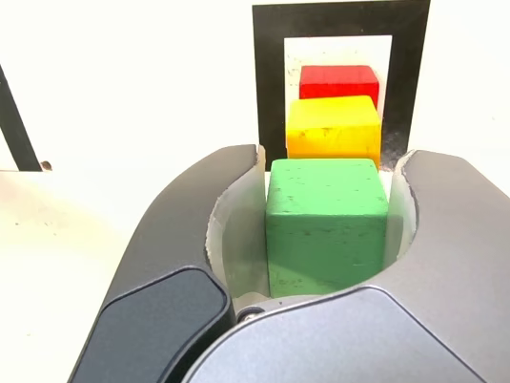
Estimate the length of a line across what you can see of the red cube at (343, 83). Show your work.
Real span ≈ 4.1 cm
Opposite edges: (300, 78), (378, 87)
Span in pixels = √((378 − 300)² + (87 − 78)²) = 79 px
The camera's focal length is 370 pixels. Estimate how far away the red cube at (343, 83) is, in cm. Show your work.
Distance from the camera = focal length × real span ÷ span in pixels = 370 × 4.1 ÷ 79 = 19.2 cm
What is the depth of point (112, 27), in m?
0.219
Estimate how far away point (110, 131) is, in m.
0.254
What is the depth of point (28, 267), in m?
0.336
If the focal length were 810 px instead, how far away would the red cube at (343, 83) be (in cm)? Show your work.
Distance from the camera = focal length × real span ÷ span in pixels = 810 × 4.1 ÷ 79 = 42.0 cm
